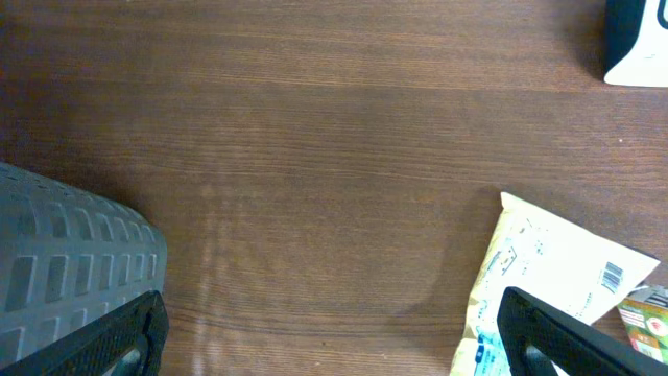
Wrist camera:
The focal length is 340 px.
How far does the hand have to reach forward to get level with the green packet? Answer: 0.158 m.
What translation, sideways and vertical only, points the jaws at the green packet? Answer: Right: 0.282 m / down: 0.160 m.
